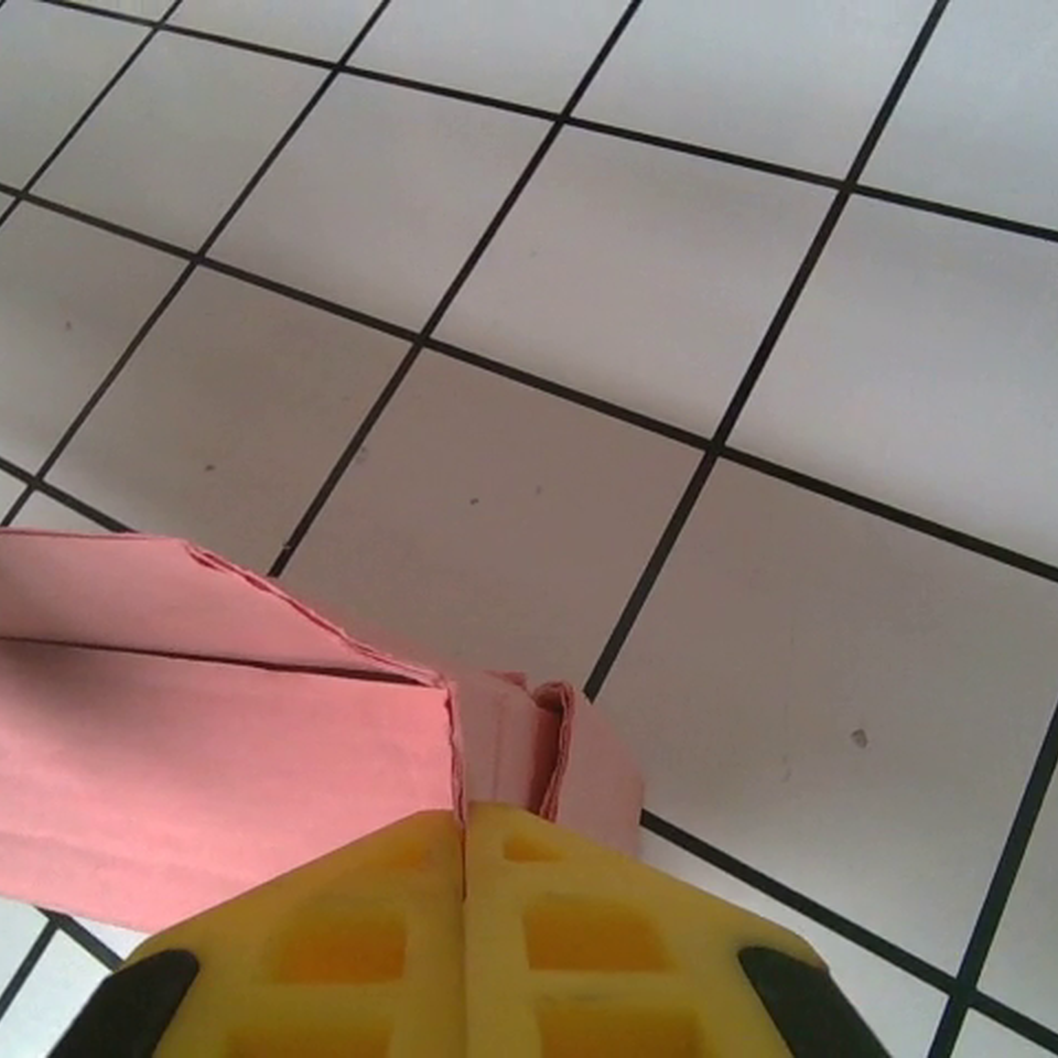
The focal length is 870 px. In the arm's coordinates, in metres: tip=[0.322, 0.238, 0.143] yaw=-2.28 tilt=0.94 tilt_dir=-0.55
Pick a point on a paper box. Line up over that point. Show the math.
Paper box: pixel (179, 750)
Where the gripper would land: (576, 916)
Gap right in the image ≈ -0.048 m
Gap up in the image ≈ 0.019 m
Image right, in the arm's axes = (cos(yaw), sin(yaw)) = (cos(-2.28), sin(-2.28)) = (-0.651, -0.759)
Image up, in the arm's axes = (-sin(yaw), cos(yaw)) = (0.759, -0.651)
Move = gap right × image right + gap up × image up = -0.048 × (-0.651, -0.759) + 0.019 × (0.759, -0.651) = (0.046, 0.024) m
New position = tip + move = (0.322, 0.238) + (0.046, 0.024) = (0.368, 0.262) m
Length of the move = √(0.046² + 0.024²) = 0.052 m
Lined up already (within 0.02 m)? 0.052 ≥ 0.02, so no
